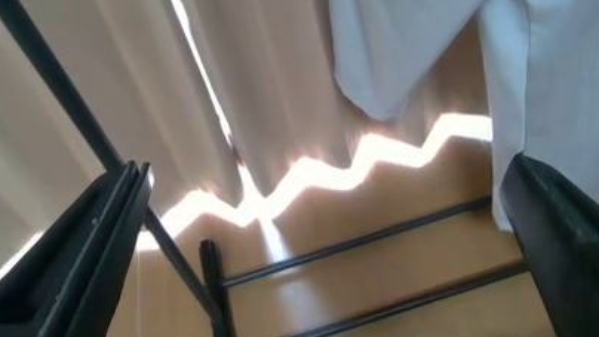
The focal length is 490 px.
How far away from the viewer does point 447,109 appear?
1039 millimetres

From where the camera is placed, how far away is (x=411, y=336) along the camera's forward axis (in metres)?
0.821

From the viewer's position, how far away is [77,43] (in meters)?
0.730

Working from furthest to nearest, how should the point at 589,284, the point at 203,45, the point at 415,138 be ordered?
the point at 415,138 → the point at 203,45 → the point at 589,284

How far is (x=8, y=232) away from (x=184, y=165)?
411 mm

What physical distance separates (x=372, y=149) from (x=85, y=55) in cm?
61.6

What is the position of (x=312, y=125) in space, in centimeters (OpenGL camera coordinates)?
(2.3, 8.6, -97.9)

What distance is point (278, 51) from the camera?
0.848 meters

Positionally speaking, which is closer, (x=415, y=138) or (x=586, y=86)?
(x=586, y=86)

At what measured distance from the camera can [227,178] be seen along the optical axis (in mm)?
996

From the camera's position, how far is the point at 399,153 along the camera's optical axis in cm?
107.8

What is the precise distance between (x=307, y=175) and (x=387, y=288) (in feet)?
1.037

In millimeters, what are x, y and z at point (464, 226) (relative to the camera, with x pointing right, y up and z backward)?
(321, -113, -938)

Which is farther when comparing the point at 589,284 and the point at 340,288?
the point at 340,288

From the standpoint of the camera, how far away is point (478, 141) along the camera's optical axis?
1070mm

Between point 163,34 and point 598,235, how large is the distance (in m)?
0.726

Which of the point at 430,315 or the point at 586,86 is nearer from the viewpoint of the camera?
the point at 586,86

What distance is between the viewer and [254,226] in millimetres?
1021

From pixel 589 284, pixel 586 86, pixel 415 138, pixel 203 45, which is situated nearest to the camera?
pixel 589 284

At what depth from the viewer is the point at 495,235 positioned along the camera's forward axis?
3.008ft

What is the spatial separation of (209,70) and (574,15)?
1.762ft

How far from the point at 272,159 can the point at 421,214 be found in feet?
1.071

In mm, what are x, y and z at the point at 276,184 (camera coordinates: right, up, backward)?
(-53, -36, -1058)
